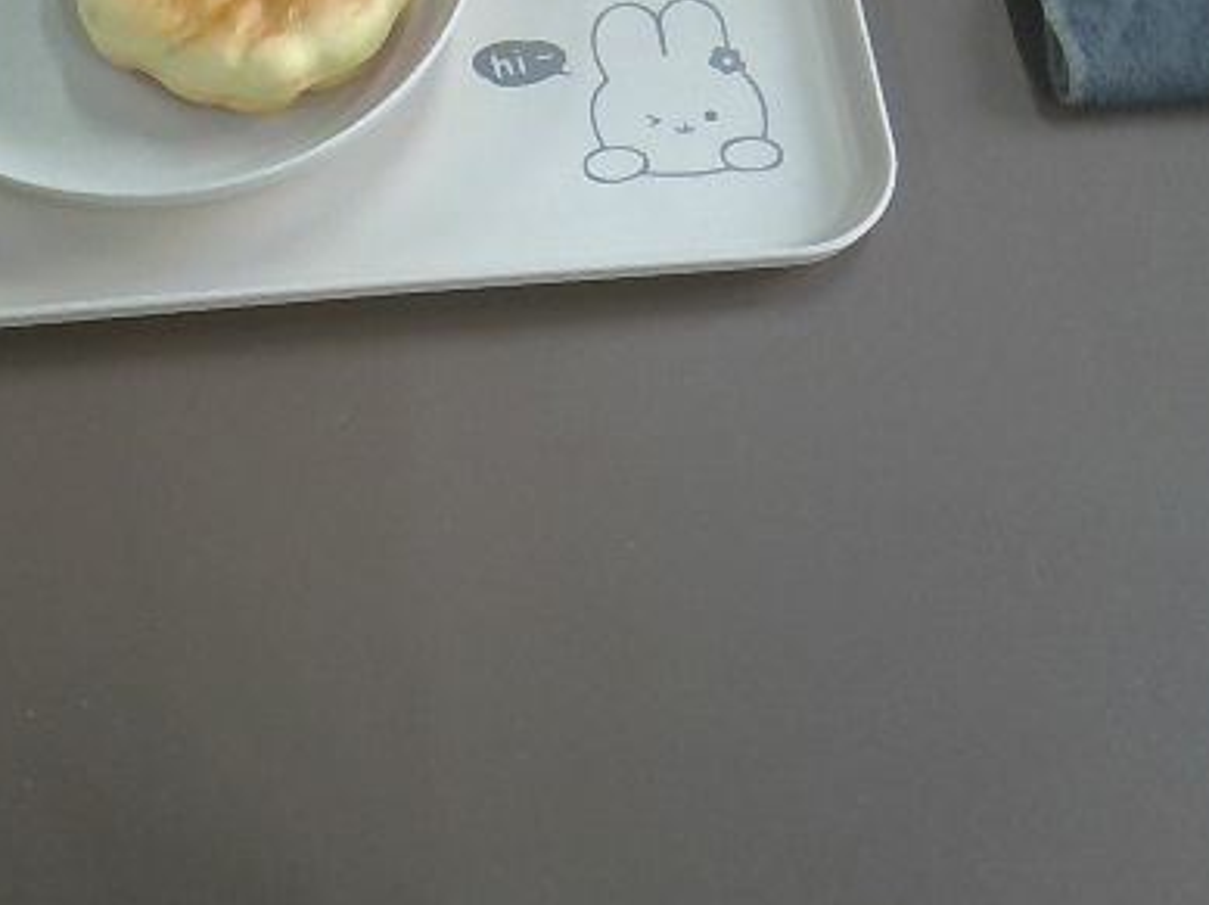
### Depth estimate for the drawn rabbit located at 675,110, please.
The estimated depth of the drawn rabbit located at 675,110 from the camera is 437 millimeters.

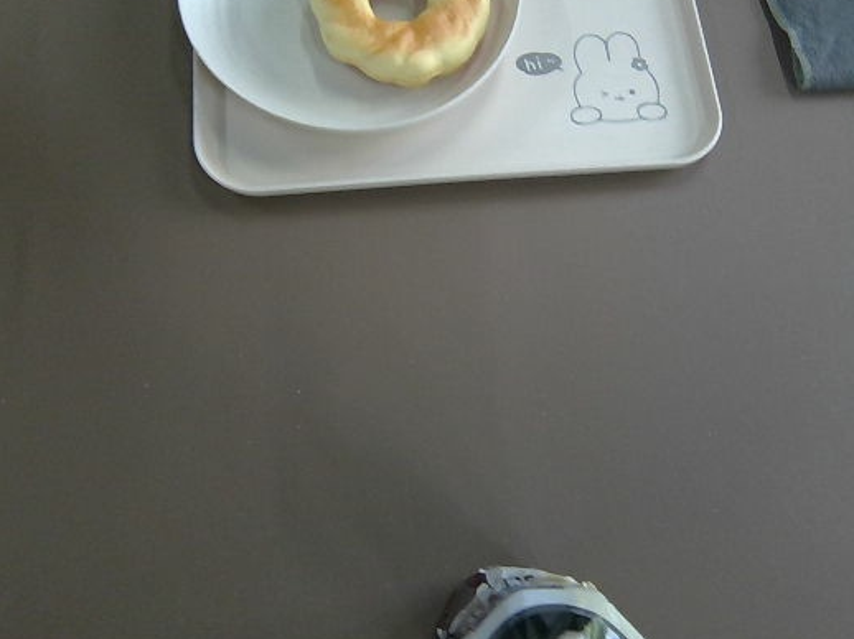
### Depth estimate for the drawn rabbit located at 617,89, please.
The estimated depth of the drawn rabbit located at 617,89 from the camera is 474 millimeters.

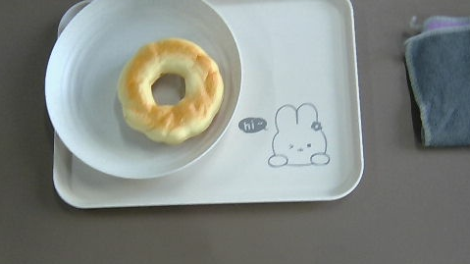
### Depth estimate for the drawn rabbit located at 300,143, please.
The estimated depth of the drawn rabbit located at 300,143 from the camera is 453 millimeters.

